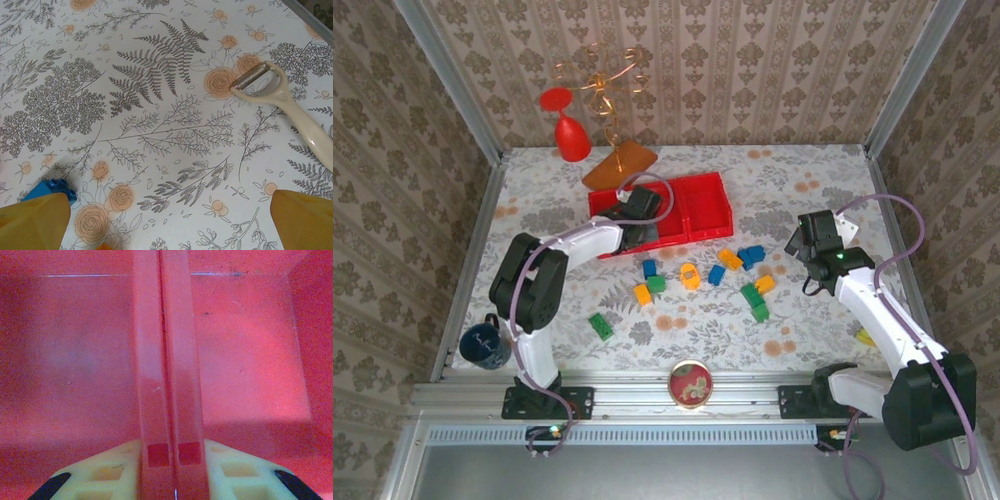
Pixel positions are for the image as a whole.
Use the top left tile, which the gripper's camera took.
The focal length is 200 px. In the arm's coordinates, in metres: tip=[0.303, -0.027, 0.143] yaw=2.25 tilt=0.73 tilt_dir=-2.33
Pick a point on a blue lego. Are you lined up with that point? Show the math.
Blue lego: pixel (49, 186)
Spot straight below the gripper: (184, 192)
Error right in the picture ~ -0.134 m
Error up in the picture ~ 0.008 m
Picture right, in the arm's axes = (cos(yaw), sin(yaw)) = (cos(2.25), sin(2.25)) = (-0.628, 0.778)
Picture up, in the arm's axes = (-sin(yaw), cos(yaw)) = (-0.778, -0.628)
Move = error right * picture right + error up * picture up = -0.134 * (-0.628, 0.778) + 0.008 * (-0.778, -0.628) = (0.078, -0.109) m
Target = tip + move = (0.303, -0.027) + (0.078, -0.109) = (0.381, -0.136) m
Distance to move = sqrt(0.078**2 + (-0.109)**2) = 0.134 m
Lined up (within 0.02 m)? 0.134 >= 0.02, so no
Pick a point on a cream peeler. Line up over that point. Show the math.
Cream peeler: pixel (281, 99)
Spot straight below the gripper: (184, 192)
Error right in the picture ~ 0.106 m
Error up in the picture ~ 0.091 m
Picture right, in the arm's axes = (cos(yaw), sin(yaw)) = (cos(2.25), sin(2.25)) = (-0.628, 0.778)
Picture up, in the arm's axes = (-sin(yaw), cos(yaw)) = (-0.778, -0.628)
Move = error right * picture right + error up * picture up = 0.106 * (-0.628, 0.778) + 0.091 * (-0.778, -0.628) = (-0.137, 0.025) m
Target = tip + move = (0.303, -0.027) + (-0.137, 0.025) = (0.166, -0.002) m
Distance to move = sqrt((-0.137)**2 + 0.025**2) = 0.139 m
Lined up before moving (within 0.02 m)? 0.139 >= 0.02, so no
